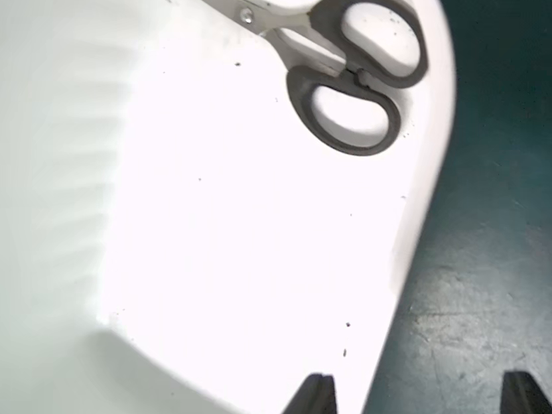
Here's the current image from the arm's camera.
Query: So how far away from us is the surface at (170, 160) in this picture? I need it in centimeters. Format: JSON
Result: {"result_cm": 23.0}
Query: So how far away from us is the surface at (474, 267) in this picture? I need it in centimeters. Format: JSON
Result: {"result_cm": 17.1}
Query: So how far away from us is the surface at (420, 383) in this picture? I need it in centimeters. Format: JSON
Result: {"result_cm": 19.1}
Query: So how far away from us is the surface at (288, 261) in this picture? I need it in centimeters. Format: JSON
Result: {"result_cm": 20.6}
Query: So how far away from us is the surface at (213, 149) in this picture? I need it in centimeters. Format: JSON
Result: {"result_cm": 21.7}
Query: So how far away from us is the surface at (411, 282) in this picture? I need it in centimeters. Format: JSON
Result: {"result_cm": 18.4}
